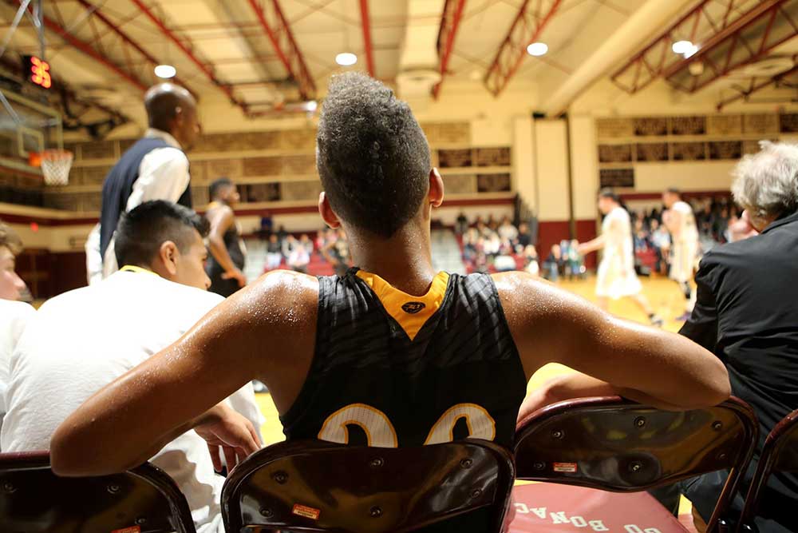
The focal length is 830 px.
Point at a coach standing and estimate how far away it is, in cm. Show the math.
Position in the image: (147, 171)
Edge pixels: (89, 283), (190, 93)
Span in pixels = √((190 − 89)² + (283 − 93)²) = 215 px
Physical span ≈ 83.9 cm
Depth = focal length × physical span / span in pixels = 830 × 83.9 / 215 = 323.9 cm
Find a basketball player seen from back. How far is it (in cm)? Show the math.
Position in the image: (381, 327)
Edge pixels: (56, 432), (712, 355)
Span in pixels = √((712 − 56)² + (432 − 355)²) = 661 px
Physical span ≈ 97.9 cm
Depth = focal length × physical span / span in pixels = 830 × 97.9 / 661 = 122.9 cm
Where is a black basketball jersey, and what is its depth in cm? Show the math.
Position in the image: (410, 364)
Edge pixels: (310, 371), (518, 357)
Span in pixels = √((518 − 310)² + (371 − 357)²) = 208 px
Physical span ≈ 30.6 cm
Depth = focal length × physical span / span in pixels = 830 × 30.6 / 208 = 122.1 cm
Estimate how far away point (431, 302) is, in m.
1.238
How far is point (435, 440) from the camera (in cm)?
123.0
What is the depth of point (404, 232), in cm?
131.9
